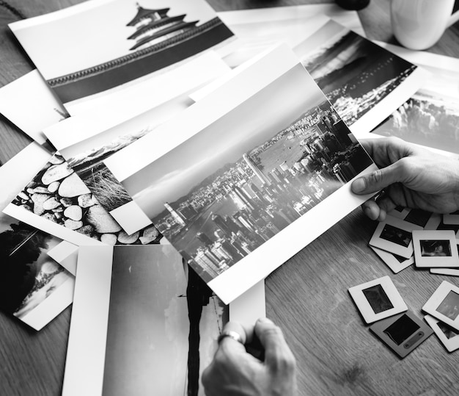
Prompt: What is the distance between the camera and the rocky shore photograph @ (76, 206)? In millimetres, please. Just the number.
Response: 787

